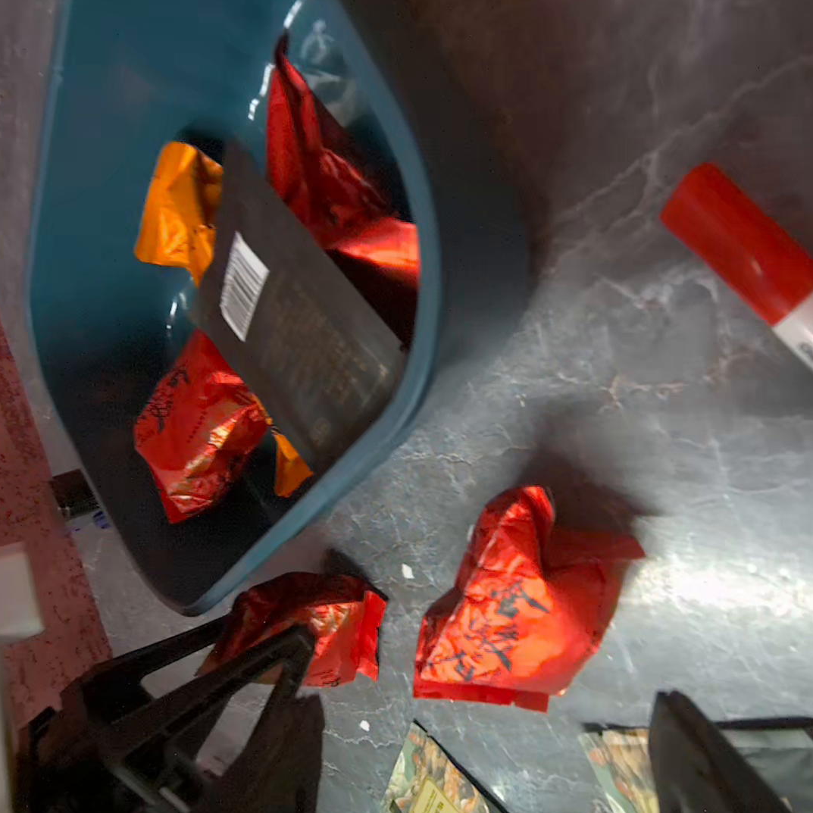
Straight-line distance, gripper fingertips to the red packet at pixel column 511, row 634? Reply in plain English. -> Distance from the fingertips to the red packet at pixel column 511, row 634: 6.1 cm.
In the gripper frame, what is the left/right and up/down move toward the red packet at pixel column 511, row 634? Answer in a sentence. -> In the gripper frame, pointing the fingers straight at the red packet at pixel column 511, row 634 calls for a shift of 0.9 cm right and 3.1 cm down.
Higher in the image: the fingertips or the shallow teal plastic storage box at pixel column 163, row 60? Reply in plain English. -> The shallow teal plastic storage box at pixel column 163, row 60 is higher in the image.
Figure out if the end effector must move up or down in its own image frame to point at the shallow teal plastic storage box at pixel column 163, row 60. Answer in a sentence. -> In the gripper's camera frame, the direction toward the shallow teal plastic storage box is up.
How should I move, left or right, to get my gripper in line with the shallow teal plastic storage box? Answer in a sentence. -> Measured against the claw, the shallow teal plastic storage box lies left.
